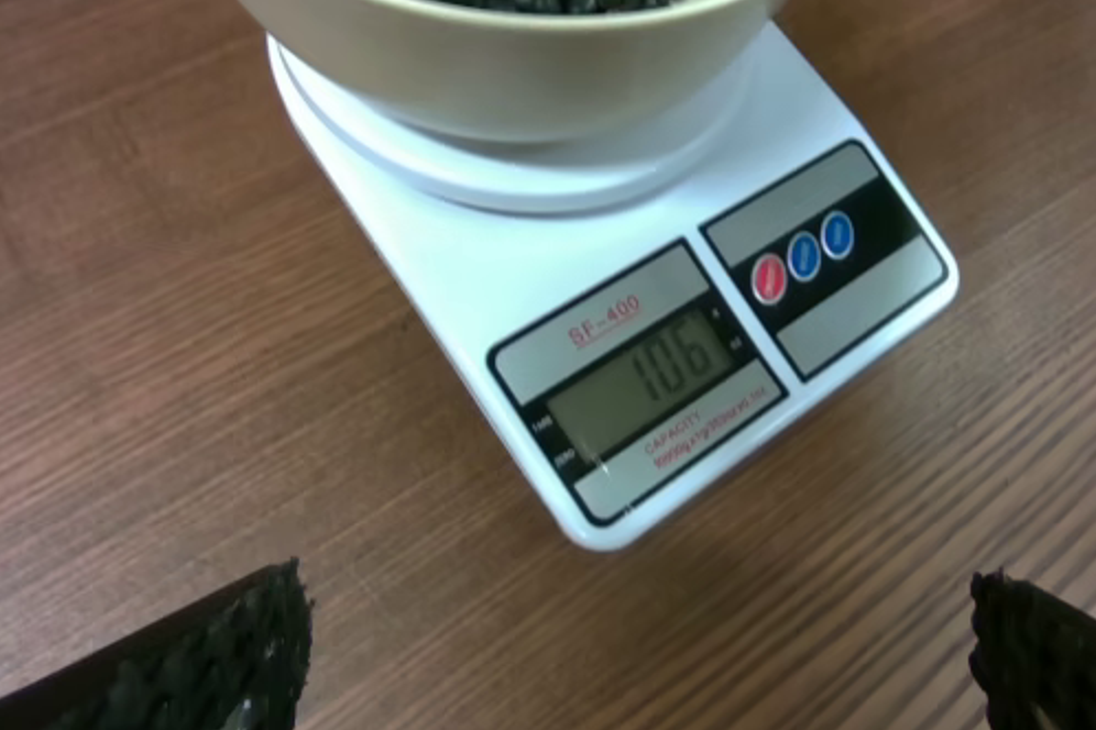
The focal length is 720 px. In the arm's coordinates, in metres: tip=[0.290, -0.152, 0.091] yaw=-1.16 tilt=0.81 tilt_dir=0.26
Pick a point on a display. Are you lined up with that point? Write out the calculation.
Display: pixel (672, 363)
Spot straight below the gripper: (589, 612)
Gap right in the image: about 0.019 m
Gap up in the image: about 0.066 m
Image right, in the arm's axes = (cos(yaw), sin(yaw)) = (cos(-1.16), sin(-1.16)) = (0.399, -0.917)
Image up, in the arm's axes = (-sin(yaw), cos(yaw)) = (0.917, 0.399)
Move = gap right * image right + gap up * image up = 0.019 * (0.399, -0.917) + 0.066 * (0.917, 0.399) = (0.068, 0.009) m
Goal = tip + move = (0.290, -0.152) + (0.068, 0.009) = (0.358, -0.143) m
Distance to move = sqrt(0.068^2 + 0.009^2) = 0.069 m
Lined up (within 0.02 m)? 0.069 >= 0.02, so no
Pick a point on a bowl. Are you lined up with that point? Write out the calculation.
Bowl: pixel (496, 78)
Spot straight below the gripper: (589, 612)
Gap right in the image: about -0.029 m
Gap up in the image: about 0.098 m
Image right, in the arm's axes = (cos(yaw), sin(yaw)) = (cos(-1.16), sin(-1.16)) = (0.399, -0.917)
Image up, in the arm's axes = (-sin(yaw), cos(yaw)) = (0.917, 0.399)
Move = gap right * image right + gap up * image up = -0.029 * (0.399, -0.917) + 0.098 * (0.917, 0.399) = (0.078, 0.066) m
Goal = tip + move = (0.290, -0.152) + (0.078, 0.066) = (0.368, -0.086) m
Distance to move = sqrt(0.078^2 + 0.066^2) = 0.102 m
Lined up (within 0.02 m)? 0.102 >= 0.02, so no
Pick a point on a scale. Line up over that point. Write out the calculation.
Scale: pixel (663, 275)
Spot straight below the gripper: (589, 612)
Gap right in the image: about 0.016 m
Gap up in the image: about 0.091 m
Image right, in the arm's axes = (cos(yaw), sin(yaw)) = (cos(-1.16), sin(-1.16)) = (0.399, -0.917)
Image up, in the arm's axes = (-sin(yaw), cos(yaw)) = (0.917, 0.399)
Move = gap right * image right + gap up * image up = 0.016 * (0.399, -0.917) + 0.091 * (0.917, 0.399) = (0.090, 0.022) m
Goal = tip + move = (0.290, -0.152) + (0.090, 0.022) = (0.380, -0.130) m
Distance to move = sqrt(0.090^2 + 0.022^2) = 0.093 m
Already lined up (within 0.02 m)? 0.093 >= 0.02, so no
